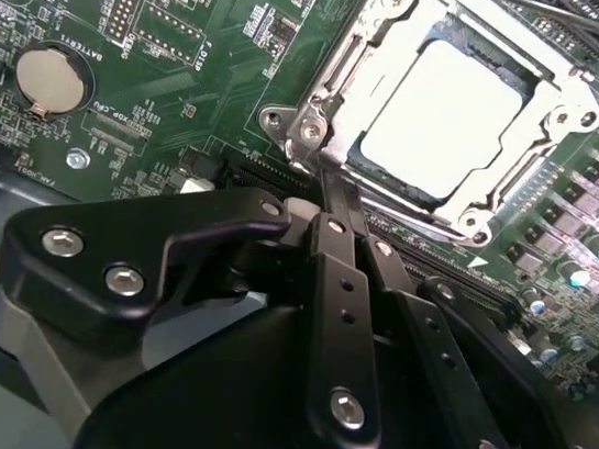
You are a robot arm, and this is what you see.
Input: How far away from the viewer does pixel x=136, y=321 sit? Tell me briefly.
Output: The estimated depth of pixel x=136, y=321 from the camera is 0.067 m.
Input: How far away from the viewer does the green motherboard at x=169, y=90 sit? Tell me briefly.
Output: The estimated depth of the green motherboard at x=169, y=90 from the camera is 0.143 m.
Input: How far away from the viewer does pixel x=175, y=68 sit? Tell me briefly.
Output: The estimated depth of pixel x=175, y=68 from the camera is 0.140 m.
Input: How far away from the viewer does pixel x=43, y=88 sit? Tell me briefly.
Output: The estimated depth of pixel x=43, y=88 from the camera is 0.135 m.
